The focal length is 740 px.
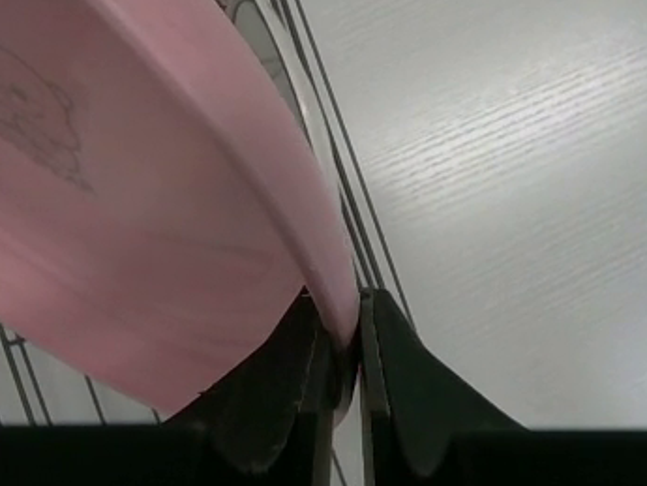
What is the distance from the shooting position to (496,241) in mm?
443

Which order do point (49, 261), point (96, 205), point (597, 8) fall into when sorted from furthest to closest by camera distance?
point (597, 8) → point (49, 261) → point (96, 205)

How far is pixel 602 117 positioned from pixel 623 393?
0.549 ft

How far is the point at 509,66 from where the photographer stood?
0.438 metres

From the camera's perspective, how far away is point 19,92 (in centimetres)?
17.6

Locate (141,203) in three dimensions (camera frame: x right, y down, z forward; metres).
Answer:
(-0.045, -0.010, 0.185)

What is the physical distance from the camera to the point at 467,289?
1.462 ft

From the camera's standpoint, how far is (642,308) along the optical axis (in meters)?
0.441

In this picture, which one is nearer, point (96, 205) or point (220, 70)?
point (220, 70)

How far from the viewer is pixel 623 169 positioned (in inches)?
17.23

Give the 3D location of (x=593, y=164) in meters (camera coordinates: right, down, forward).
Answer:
(0.164, -0.048, 0.438)

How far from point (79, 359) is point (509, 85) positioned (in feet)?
1.019

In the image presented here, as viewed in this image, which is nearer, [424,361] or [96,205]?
[424,361]

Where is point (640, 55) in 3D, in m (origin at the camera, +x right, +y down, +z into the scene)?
(0.193, -0.114, 0.433)

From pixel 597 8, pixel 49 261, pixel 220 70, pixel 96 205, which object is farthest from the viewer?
pixel 597 8

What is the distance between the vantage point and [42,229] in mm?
213

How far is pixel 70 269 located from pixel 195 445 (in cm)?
18.9

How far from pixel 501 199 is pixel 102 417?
0.276m

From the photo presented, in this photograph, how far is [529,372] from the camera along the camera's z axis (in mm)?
446

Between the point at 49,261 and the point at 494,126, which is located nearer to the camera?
the point at 49,261

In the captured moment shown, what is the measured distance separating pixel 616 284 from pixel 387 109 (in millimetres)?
174

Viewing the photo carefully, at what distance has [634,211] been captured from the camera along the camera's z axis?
43.9cm

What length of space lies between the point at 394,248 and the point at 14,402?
0.821ft
